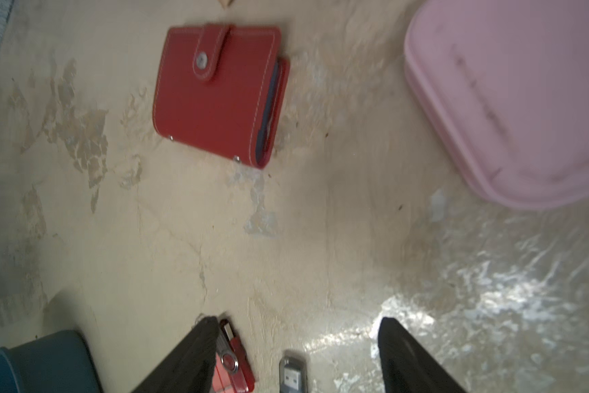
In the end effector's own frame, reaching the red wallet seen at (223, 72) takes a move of 5.2 cm left, 9.1 cm up and 11.1 cm forward.
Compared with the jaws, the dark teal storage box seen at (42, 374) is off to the left.
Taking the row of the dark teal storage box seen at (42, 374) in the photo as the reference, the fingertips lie above it.
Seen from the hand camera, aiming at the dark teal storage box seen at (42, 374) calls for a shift down.
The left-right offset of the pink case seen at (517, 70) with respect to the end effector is 7.7 cm right.
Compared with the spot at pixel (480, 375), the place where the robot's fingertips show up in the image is higher.
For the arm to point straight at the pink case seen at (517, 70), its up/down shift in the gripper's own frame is 9.1 cm up.
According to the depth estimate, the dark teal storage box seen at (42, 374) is 26.8 cm from the camera.
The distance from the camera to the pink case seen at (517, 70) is 8.0 cm.
